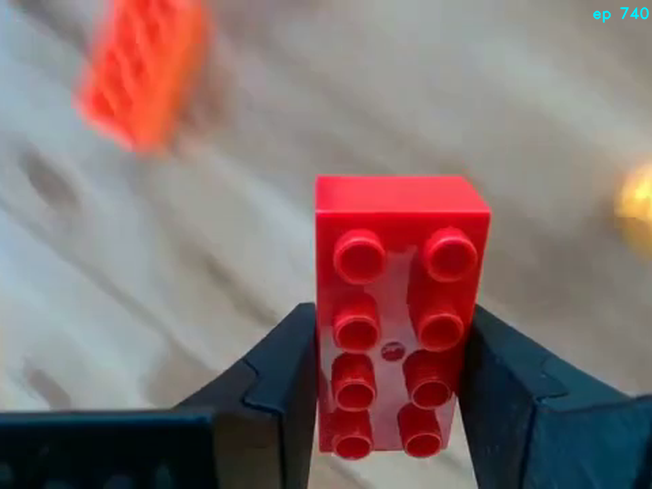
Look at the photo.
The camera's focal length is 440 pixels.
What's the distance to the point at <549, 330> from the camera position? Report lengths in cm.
17.2

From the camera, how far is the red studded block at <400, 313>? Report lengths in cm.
8.3

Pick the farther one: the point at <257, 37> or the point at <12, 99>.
point at <12, 99>

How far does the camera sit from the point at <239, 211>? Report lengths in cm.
20.3

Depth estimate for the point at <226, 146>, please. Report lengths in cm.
20.0

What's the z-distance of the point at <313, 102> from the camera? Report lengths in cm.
18.6

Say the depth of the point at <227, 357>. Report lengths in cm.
21.6

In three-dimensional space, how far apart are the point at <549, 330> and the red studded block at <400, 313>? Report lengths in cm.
11.9

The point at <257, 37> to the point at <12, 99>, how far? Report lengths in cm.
13.8

